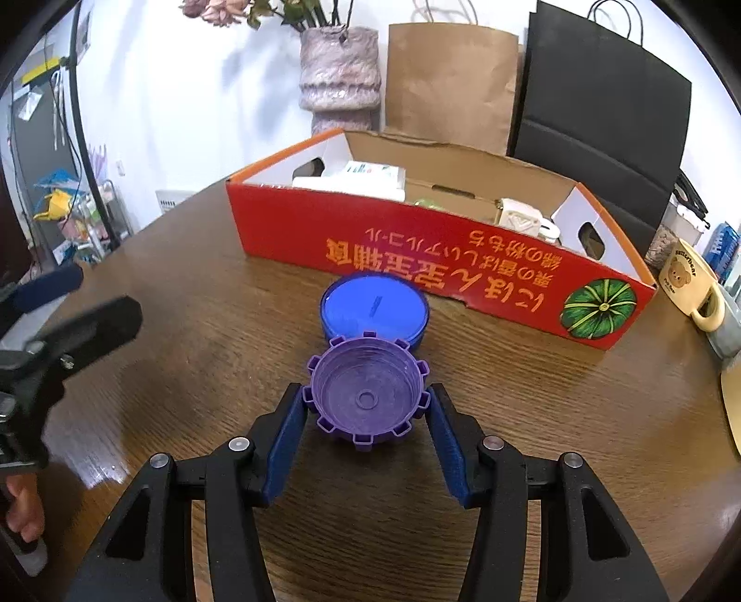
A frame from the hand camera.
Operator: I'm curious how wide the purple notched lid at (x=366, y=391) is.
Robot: 5.0 centimetres.
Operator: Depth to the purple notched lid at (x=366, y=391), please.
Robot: 12.1 centimetres.
